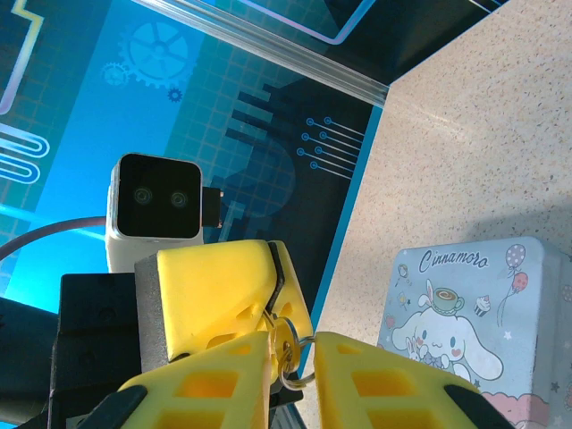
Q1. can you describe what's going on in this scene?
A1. a yellow gripper is reaching in from the bottom, with a metal ring by its fingertips. a light blue tin with a white cartoon character sits on a speckled surface to the right. on the left there's a yellow and black piece and a white device with a dark front, over a blue graphic with gears and circuit lines.

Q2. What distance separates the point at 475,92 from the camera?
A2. 0.471 metres

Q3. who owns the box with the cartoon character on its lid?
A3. i can't tell who owns it from the photo.

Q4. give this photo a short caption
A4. yellow gripper beside a cartoon tin

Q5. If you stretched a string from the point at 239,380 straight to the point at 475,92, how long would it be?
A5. 0.524 metres

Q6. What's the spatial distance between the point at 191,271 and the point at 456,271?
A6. 0.259 metres

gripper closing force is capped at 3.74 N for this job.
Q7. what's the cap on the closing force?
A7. 3.74 N

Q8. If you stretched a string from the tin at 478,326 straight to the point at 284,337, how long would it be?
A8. 0.213 metres

